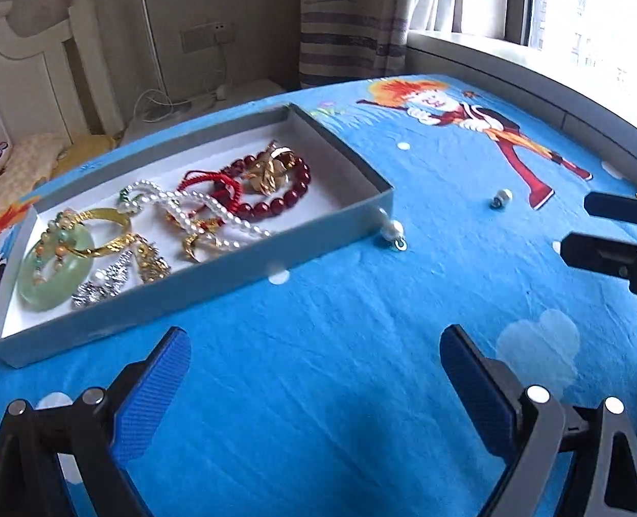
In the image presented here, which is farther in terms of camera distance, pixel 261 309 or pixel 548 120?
pixel 548 120

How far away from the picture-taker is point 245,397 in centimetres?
13.5

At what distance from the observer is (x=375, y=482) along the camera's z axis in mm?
106

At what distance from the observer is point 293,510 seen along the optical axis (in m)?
0.099

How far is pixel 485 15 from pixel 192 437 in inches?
39.32

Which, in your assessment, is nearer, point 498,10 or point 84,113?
point 498,10

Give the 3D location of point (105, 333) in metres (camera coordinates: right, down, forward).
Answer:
(-0.124, 0.045, 0.150)

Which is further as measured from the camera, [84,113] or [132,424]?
[84,113]

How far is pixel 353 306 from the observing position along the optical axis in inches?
6.57

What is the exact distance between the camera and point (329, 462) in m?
0.114

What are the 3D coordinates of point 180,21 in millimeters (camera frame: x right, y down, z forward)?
(-436, -742, 711)

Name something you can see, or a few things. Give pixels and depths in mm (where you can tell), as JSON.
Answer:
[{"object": "tray", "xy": [194, 278], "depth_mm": 155}, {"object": "pearl necklace", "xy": [219, 212]}, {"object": "bead bracelet", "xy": [286, 196]}, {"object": "jade bangle", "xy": [49, 273]}, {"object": "window", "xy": [623, 25]}, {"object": "bedspread", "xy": [343, 398], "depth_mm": 134}]

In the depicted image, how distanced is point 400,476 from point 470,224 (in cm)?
16.8

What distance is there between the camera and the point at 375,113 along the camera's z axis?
337mm

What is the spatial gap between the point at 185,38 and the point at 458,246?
103.4 centimetres

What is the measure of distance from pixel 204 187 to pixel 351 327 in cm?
17.0

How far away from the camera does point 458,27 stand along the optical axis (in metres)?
0.582

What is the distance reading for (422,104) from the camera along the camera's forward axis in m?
0.358
